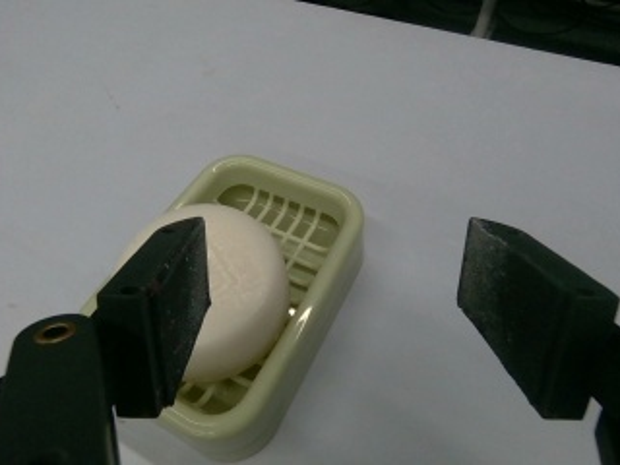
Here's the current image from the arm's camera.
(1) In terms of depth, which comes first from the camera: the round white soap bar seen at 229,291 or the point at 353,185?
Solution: round white soap bar seen at 229,291
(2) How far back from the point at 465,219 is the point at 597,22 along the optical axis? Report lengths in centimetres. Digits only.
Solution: 113.9
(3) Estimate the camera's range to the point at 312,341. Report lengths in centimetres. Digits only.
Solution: 17.2
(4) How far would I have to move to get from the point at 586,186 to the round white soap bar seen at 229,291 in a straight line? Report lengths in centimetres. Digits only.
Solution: 20.4
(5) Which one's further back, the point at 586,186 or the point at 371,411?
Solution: point at 586,186
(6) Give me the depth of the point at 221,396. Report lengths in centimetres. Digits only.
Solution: 15.4
